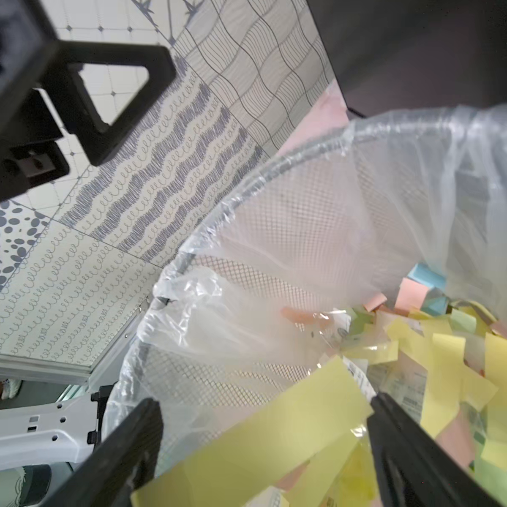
Measured at the fingertips, my distance to the sticky note at [503, 451] is 162 millimeters.
Measured along the approach axis, the fingertips are short of the yellow strip at [444, 379] by 72 millimeters.
The yellow strip at [444, 379] is positioned to the gripper's right.
